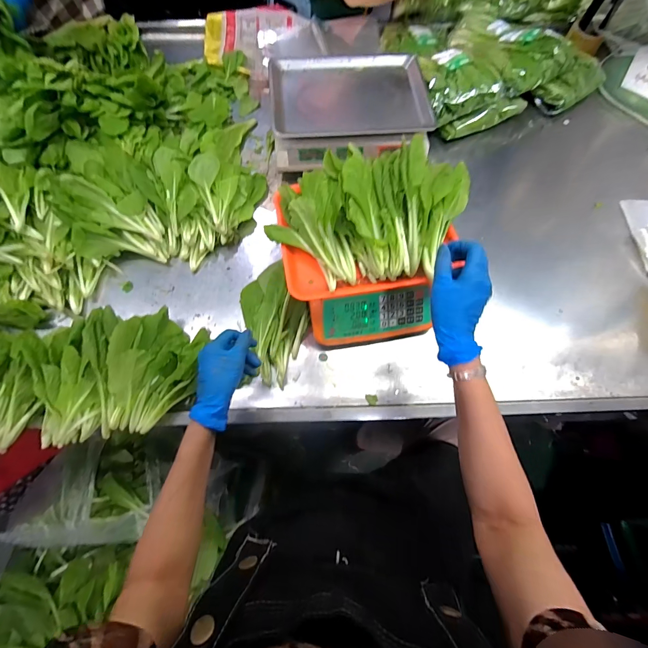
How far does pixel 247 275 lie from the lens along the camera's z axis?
0.663 m

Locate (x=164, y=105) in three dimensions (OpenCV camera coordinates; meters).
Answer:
(-0.374, -0.512, 0.775)

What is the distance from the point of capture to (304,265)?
1.807 ft

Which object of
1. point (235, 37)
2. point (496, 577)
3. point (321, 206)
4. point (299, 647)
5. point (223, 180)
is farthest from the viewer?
point (235, 37)

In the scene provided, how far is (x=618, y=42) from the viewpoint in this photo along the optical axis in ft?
2.864

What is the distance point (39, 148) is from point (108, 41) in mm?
353

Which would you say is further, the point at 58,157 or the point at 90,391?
the point at 58,157

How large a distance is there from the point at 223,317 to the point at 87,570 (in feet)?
1.735

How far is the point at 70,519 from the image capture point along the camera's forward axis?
0.568 metres

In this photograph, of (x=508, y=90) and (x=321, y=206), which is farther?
(x=508, y=90)

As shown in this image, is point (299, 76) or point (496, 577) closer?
point (496, 577)

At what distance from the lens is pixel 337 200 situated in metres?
0.502

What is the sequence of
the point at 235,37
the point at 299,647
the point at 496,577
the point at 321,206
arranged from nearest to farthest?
the point at 299,647 → the point at 496,577 → the point at 321,206 → the point at 235,37

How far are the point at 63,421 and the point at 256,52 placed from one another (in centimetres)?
100.1

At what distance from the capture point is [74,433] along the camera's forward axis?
19.86 inches

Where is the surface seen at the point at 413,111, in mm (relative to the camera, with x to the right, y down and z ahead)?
(190, -452, 702)

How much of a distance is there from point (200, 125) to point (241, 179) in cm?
20.8

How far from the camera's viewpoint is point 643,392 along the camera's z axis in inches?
22.25

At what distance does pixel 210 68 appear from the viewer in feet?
2.744

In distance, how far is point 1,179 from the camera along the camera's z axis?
0.624 metres

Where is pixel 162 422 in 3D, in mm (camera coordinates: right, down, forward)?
(-258, 158, 529)

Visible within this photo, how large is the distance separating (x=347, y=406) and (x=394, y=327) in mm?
164

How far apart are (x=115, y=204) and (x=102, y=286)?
0.549 feet
